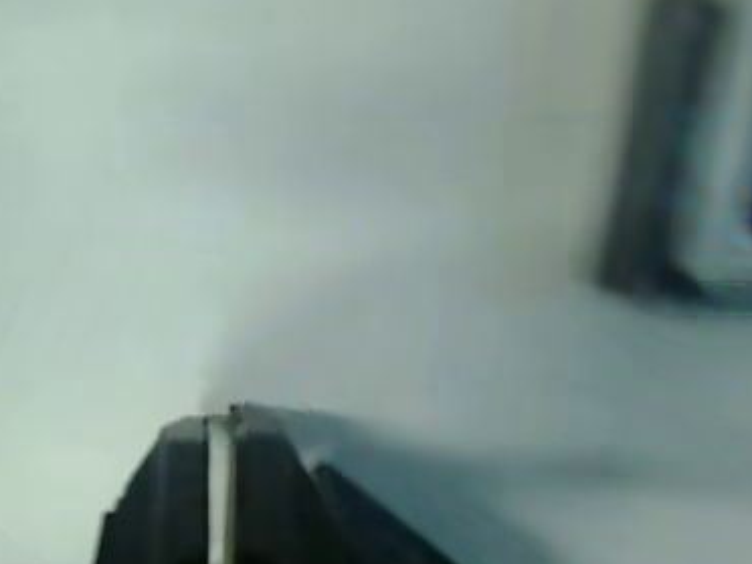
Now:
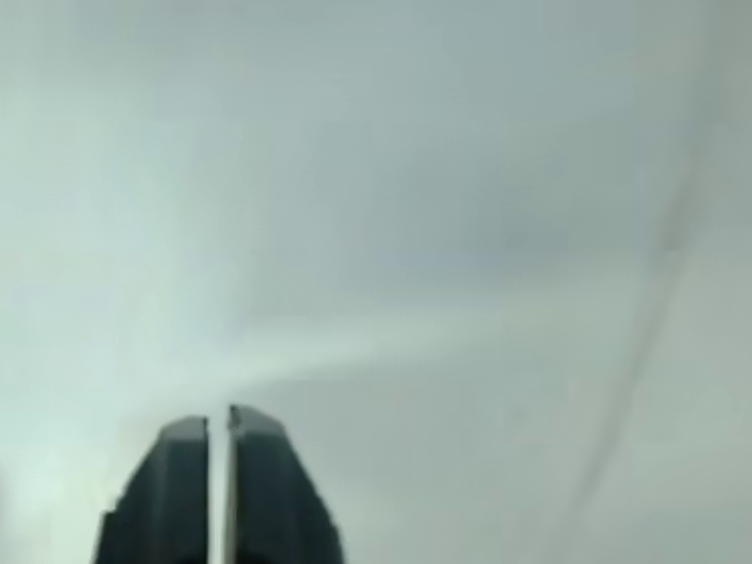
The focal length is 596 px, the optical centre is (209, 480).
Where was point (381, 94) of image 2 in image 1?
out of view
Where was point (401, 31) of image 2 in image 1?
out of view
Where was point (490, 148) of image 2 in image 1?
out of view
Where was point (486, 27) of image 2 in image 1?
out of view
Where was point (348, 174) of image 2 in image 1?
out of view
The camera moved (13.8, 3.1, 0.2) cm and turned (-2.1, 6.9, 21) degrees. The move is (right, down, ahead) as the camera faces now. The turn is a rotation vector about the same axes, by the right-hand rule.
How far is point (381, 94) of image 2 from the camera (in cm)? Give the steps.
Match in image 1: out of view, so can't triangulate
Estimated depth ≈ 12.6 cm
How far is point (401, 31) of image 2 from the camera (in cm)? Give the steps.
Match in image 1: out of view, so can't triangulate
Estimated depth ≈ 12.1 cm
